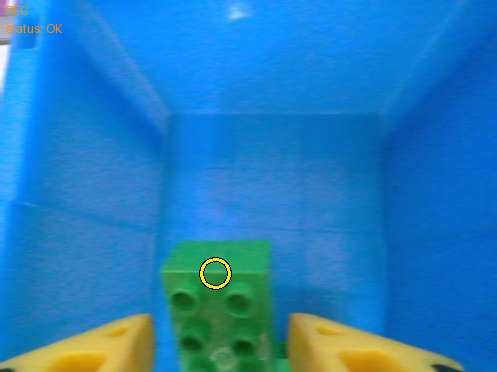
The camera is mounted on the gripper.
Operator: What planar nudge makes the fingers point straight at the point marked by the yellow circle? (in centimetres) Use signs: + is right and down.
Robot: (-0.1, -1.9)
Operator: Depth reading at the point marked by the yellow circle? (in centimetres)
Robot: 8.7
